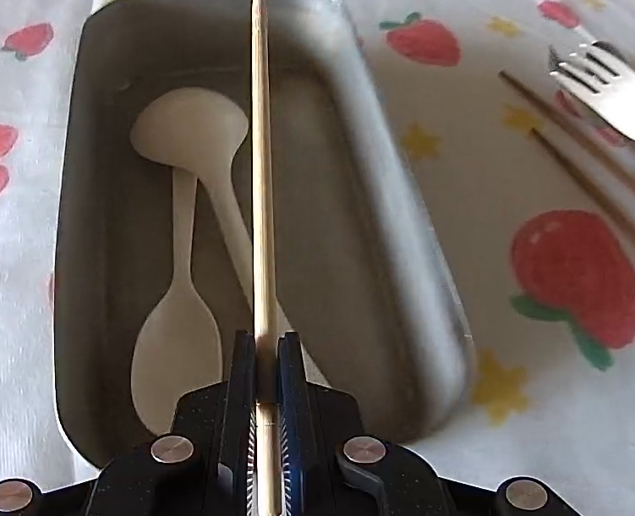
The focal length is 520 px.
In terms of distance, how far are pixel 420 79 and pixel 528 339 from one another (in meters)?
0.158

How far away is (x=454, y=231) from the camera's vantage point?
9.29 inches

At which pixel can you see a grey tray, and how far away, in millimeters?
(379, 118), 198 millimeters

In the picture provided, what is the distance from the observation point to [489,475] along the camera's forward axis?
0.185 m

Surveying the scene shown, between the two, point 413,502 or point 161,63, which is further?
point 161,63

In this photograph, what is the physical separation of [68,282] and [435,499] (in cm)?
12.8

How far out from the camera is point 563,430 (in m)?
0.196

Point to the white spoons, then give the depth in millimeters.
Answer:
(184,151), 211 millimeters

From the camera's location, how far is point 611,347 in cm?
21.8

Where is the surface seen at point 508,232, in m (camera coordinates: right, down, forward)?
(0.093, -0.011, 0.240)

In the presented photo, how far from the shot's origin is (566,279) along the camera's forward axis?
23.2 cm

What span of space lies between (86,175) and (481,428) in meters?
0.184

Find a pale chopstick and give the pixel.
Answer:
(258, 168)

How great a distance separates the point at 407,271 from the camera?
0.197m

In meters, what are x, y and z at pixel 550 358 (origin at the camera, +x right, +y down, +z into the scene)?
(0.103, 0.045, 0.211)

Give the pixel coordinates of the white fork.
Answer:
[627, 103]

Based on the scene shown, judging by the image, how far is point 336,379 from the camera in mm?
197

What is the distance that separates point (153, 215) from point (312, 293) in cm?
7.7

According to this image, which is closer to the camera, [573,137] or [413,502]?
[413,502]

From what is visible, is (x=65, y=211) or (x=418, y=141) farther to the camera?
(x=418, y=141)

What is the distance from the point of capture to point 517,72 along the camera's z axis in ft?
0.987
